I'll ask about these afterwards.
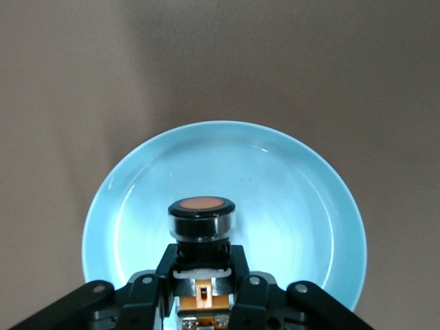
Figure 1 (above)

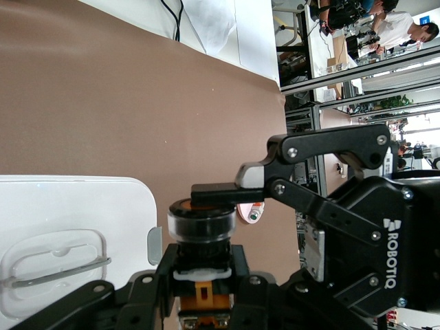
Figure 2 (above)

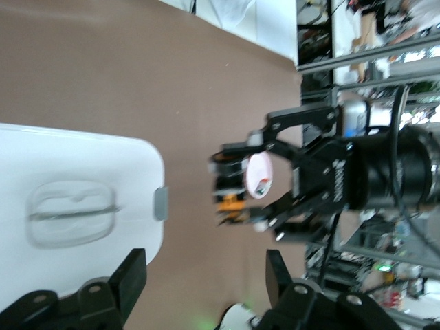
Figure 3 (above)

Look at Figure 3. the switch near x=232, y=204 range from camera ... 28.1 centimetres
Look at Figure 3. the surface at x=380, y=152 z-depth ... 24.3 centimetres
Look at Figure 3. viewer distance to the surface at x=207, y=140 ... 82.8 centimetres
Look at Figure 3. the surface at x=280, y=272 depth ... 12.7 centimetres
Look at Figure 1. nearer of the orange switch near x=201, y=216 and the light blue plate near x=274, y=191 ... The orange switch
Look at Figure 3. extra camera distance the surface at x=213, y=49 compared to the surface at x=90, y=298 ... 74.0 centimetres
